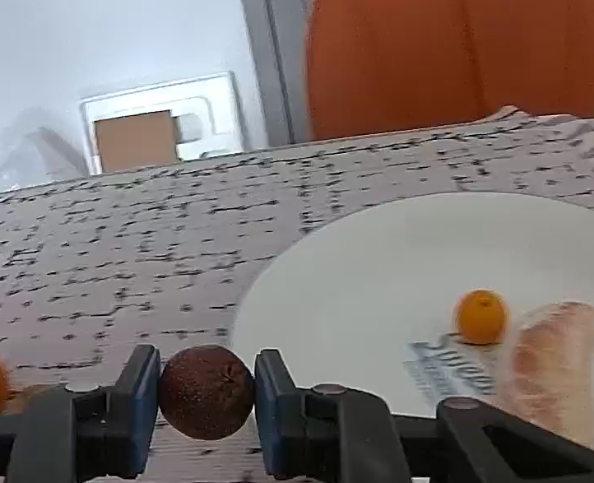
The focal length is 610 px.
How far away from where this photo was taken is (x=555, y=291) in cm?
29.0

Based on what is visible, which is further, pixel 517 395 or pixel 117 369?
pixel 117 369

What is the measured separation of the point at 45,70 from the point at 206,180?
145.5 cm

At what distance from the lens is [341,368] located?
277 millimetres

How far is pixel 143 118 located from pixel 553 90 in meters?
1.267

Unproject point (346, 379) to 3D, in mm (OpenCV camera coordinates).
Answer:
(23, 62, 271)

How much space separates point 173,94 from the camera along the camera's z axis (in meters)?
1.729

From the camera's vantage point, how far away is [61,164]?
170.5 centimetres

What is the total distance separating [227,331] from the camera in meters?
0.320

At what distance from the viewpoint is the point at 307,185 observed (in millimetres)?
463

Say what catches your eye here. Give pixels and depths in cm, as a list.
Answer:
- dark brown round fruit [206, 395]: 11.8 cm

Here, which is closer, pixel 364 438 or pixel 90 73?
pixel 364 438

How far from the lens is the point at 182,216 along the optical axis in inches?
17.70

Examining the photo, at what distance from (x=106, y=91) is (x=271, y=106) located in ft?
1.640

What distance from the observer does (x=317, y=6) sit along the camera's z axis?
71.2 centimetres

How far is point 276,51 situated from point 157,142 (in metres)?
0.439

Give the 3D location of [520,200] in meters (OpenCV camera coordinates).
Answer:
(0.123, -0.021, 0.321)

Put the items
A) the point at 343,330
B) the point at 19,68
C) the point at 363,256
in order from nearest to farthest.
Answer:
the point at 343,330 → the point at 363,256 → the point at 19,68
